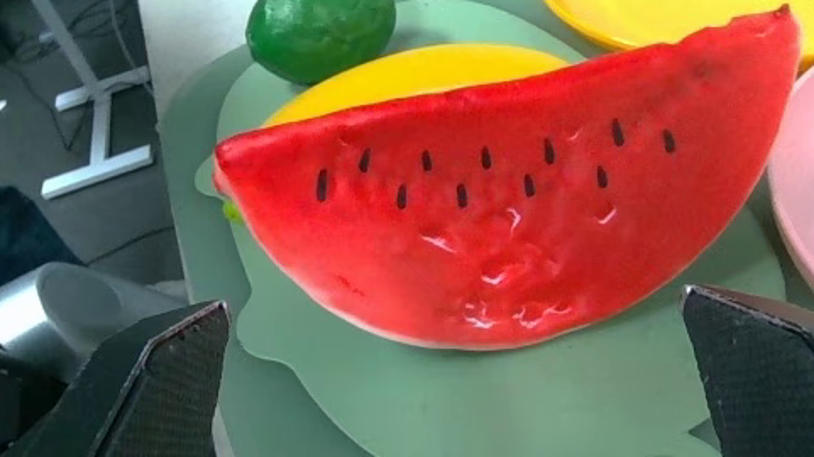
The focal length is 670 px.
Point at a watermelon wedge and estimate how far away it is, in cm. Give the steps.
Pixel: (496, 214)
Edges: (277, 263), (769, 149)
Span in the image = sqrt((769 - 277)**2 + (263 - 149)**2) = 505 px
Actual span ~ 14.2 cm
Distance = focal length * actual span / span in the image = 670 * 14.2 / 505 = 18.8 cm
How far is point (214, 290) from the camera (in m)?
0.255
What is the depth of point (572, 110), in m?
0.175
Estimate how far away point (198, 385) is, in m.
0.087
